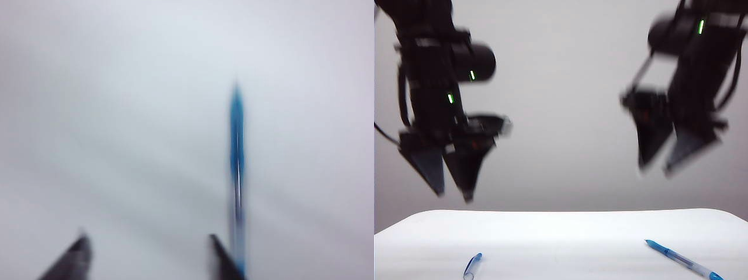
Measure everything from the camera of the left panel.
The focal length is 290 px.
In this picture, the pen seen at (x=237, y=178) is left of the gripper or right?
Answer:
It's right for the pen seen at (x=237, y=178).
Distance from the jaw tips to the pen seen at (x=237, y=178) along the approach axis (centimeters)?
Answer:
10.5cm in the pointing direction.
